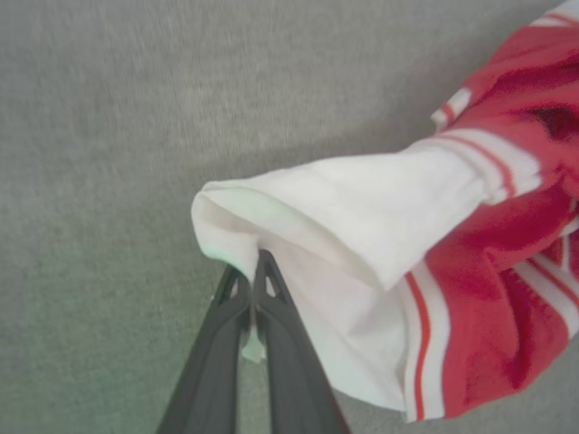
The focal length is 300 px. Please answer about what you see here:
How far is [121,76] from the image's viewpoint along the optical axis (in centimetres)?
12.2

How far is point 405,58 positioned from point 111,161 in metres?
0.165

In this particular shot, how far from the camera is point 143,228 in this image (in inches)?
4.75

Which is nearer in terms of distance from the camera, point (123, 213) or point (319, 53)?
point (123, 213)

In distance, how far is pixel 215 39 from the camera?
13.7 centimetres

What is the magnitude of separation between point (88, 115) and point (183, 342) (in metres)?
0.106

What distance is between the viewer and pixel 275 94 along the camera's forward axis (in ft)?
0.474

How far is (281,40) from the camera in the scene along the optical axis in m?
0.148

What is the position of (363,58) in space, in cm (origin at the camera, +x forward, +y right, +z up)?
(16.3, 4.0, 8.6)

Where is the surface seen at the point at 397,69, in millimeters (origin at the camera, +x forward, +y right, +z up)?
(169, 60, 83)

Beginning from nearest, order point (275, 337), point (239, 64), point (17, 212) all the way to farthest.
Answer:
point (275, 337), point (17, 212), point (239, 64)

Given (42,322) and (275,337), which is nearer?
(275,337)

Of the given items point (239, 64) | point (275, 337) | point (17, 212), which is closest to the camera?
point (275, 337)

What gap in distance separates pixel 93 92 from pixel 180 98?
0.123 ft

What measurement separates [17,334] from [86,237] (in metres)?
0.046

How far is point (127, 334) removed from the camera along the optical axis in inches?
4.57

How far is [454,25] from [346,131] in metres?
0.108

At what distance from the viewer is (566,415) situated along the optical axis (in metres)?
0.193

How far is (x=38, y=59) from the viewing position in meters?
0.112

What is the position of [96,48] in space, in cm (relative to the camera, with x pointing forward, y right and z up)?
(12.0, -8.6, 7.6)

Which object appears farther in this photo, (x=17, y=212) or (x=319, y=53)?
(x=319, y=53)

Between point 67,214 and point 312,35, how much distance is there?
14.7 cm

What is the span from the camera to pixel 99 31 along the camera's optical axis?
12.1cm
